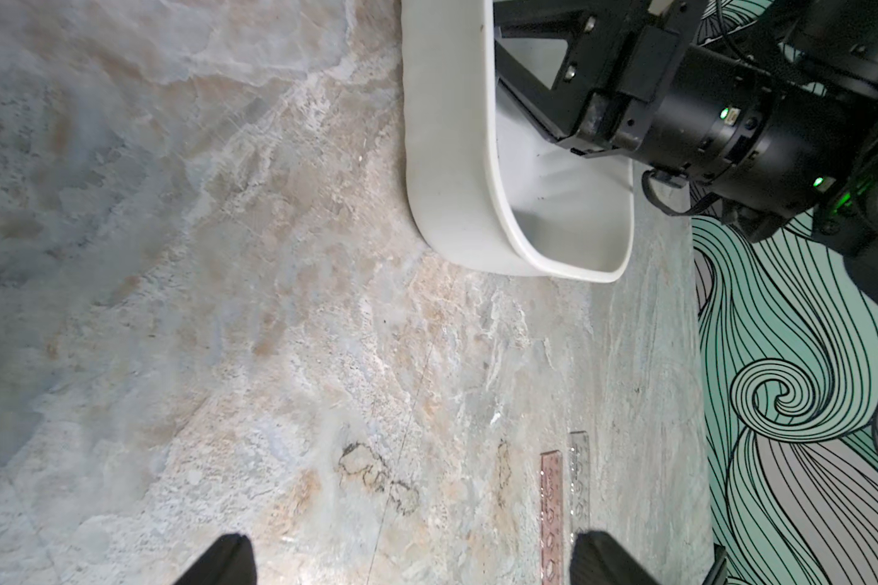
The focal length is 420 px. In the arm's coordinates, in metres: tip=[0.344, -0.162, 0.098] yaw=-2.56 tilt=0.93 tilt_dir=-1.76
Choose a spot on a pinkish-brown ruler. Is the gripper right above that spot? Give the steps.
Pinkish-brown ruler: at (551, 550)
Going straight down, the gripper lands at: (247, 481)
Offset right in the image ~ 0.232 m
Offset up in the image ~ -0.082 m
Image right, in the arm's axes = (cos(yaw), sin(yaw)) = (cos(-2.56), sin(-2.56)) = (-0.836, -0.549)
Image up, in the arm's axes = (-sin(yaw), cos(yaw)) = (0.549, -0.836)
Move = offset right * image right + offset up * image up = 0.232 * (-0.836, -0.549) + (-0.082) * (0.549, -0.836) = (-0.239, -0.059) m
Target = tip + move = (0.344, -0.162) + (-0.239, -0.059) = (0.105, -0.221) m
Distance to move = sqrt((-0.239)**2 + (-0.059)**2) = 0.246 m
Lined up (within 0.02 m)? 0.246 >= 0.02, so no
